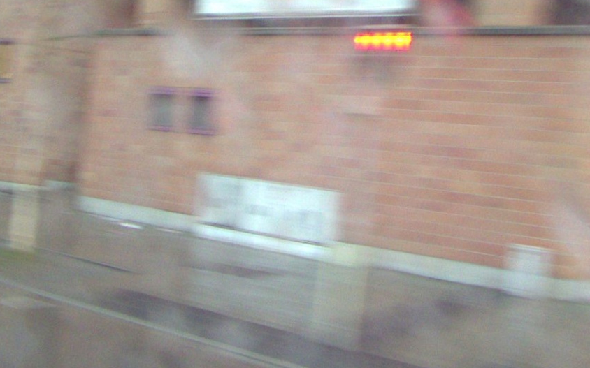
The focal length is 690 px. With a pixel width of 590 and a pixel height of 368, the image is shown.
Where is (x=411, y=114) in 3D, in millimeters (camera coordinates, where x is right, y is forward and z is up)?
(2231, 13115, 1269)

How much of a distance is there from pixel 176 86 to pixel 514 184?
8.26 meters

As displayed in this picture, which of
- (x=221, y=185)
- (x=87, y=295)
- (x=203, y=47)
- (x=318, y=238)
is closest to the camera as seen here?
(x=87, y=295)

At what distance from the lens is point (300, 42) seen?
14.5 meters

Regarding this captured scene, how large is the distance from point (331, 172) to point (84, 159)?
23.6 feet

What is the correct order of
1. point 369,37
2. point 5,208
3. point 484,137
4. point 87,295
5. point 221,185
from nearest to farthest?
point 369,37, point 87,295, point 484,137, point 221,185, point 5,208

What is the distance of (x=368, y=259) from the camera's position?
43.5 feet

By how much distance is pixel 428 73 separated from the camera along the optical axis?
42.6 feet

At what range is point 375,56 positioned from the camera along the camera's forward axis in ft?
22.8

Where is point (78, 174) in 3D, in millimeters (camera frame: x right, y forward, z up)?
(-6220, 20046, 269)

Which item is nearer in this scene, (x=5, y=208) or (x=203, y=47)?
(x=203, y=47)

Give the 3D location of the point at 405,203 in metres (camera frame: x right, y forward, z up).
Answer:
(2.10, 13.08, -0.36)

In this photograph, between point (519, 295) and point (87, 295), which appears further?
point (519, 295)

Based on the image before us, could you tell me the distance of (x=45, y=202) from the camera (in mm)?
18555

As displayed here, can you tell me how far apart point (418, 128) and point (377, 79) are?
20.7 feet

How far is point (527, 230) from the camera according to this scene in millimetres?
11865

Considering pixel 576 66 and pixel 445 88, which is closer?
pixel 576 66

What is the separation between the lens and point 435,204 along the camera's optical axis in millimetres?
12762

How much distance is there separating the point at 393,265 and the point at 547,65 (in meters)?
4.46

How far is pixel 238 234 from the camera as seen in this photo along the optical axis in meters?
14.6

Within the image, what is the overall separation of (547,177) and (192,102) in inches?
323

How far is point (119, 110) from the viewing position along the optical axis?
17.2m

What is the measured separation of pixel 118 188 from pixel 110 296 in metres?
9.16
